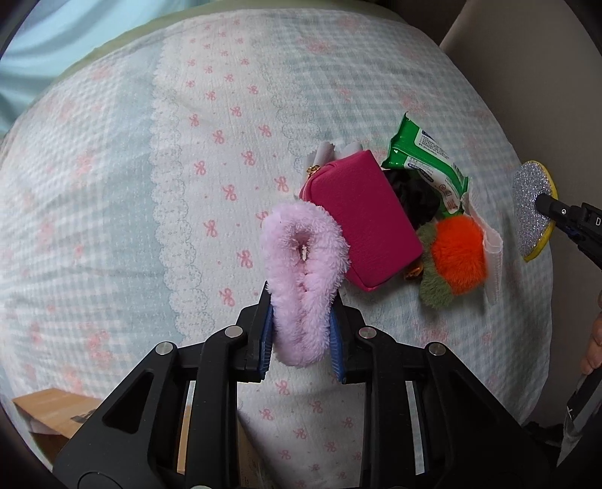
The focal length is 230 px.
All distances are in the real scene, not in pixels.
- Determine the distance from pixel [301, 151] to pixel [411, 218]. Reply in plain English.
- As the crow flies, pixel [301, 151] to pixel [411, 218] is 12.1 centimetres.
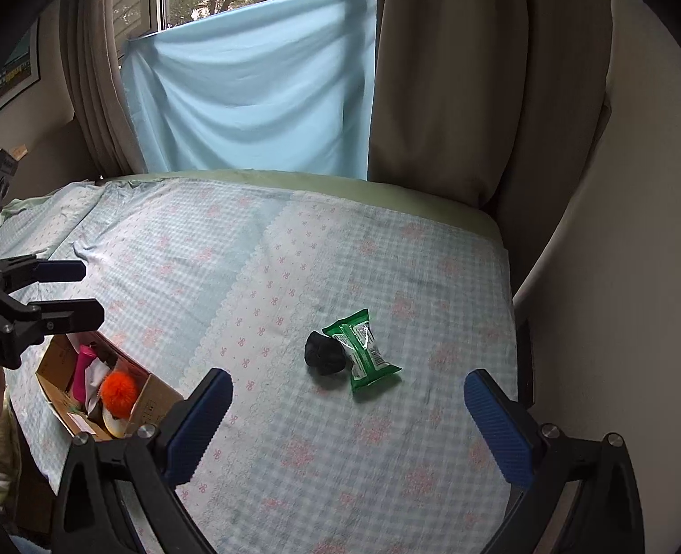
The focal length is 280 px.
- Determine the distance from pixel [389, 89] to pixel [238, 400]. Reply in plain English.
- As the crow flies, pixel [389, 89] to pixel [238, 400] is 71.7 centimetres.
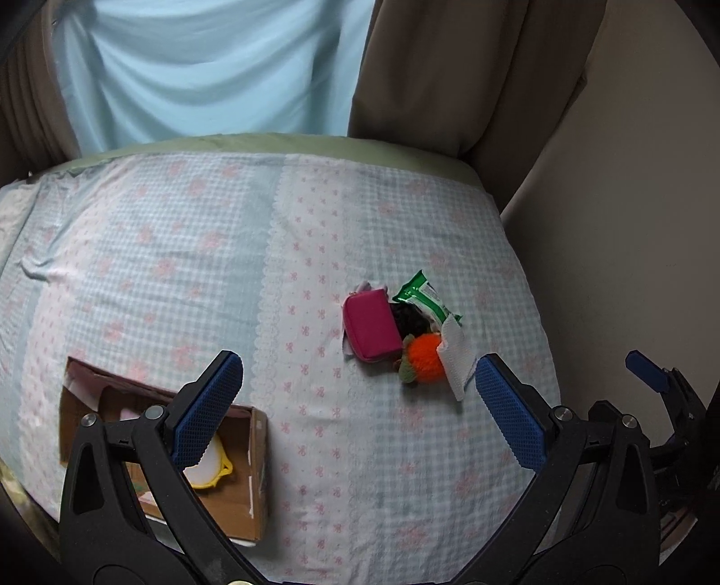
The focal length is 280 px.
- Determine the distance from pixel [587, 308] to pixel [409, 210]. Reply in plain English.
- As the crow flies, pixel [587, 308] to pixel [409, 210] is 49.8 centimetres.
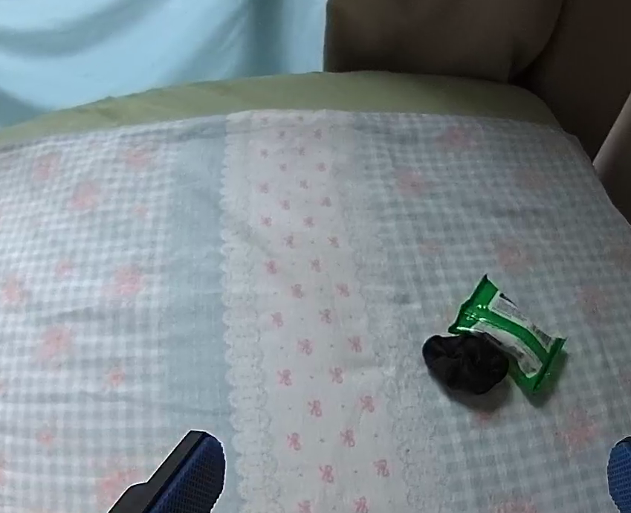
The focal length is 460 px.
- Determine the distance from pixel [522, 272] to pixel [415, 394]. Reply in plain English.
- As the crow flies, pixel [522, 272] to pixel [415, 394] is 19.7 centimetres.
